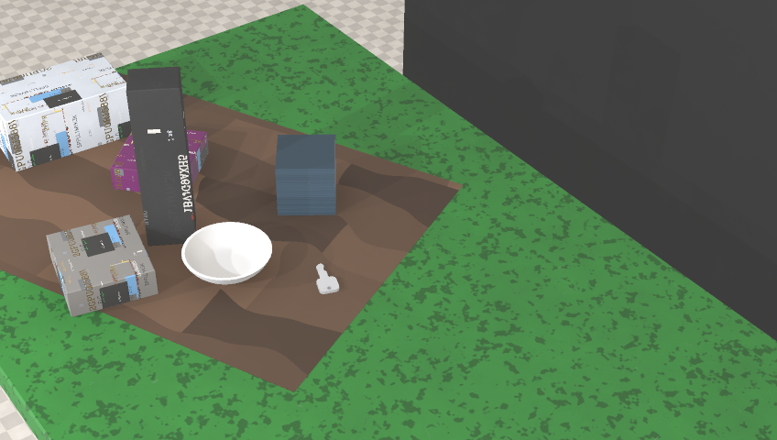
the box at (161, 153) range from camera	1069 mm
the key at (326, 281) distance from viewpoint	1093 mm
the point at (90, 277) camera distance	1055 mm
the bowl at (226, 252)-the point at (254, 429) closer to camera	the point at (254, 429)
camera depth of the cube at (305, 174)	1141 mm
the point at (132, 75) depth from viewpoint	1045 mm
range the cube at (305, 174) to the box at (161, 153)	141 mm
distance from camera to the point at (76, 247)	1085 mm
